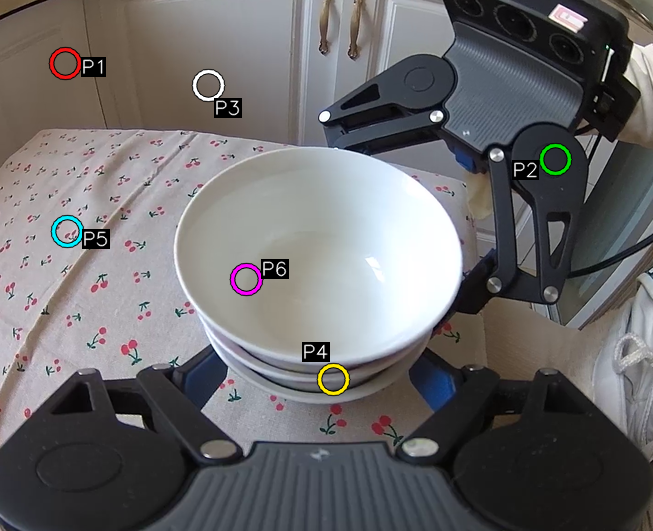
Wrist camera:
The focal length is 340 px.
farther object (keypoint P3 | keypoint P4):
keypoint P3
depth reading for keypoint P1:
0.522 m
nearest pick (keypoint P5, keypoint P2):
keypoint P2
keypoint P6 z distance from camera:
0.150 m
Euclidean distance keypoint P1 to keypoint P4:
0.903 m
